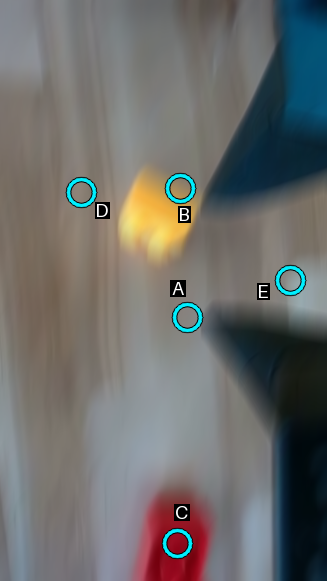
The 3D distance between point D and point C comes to 0.19 m.
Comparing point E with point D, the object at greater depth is point E.
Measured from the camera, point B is 0.17 m away.
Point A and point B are 0.08 m apart.
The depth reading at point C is 0.15 m.
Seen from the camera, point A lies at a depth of 0.17 m.
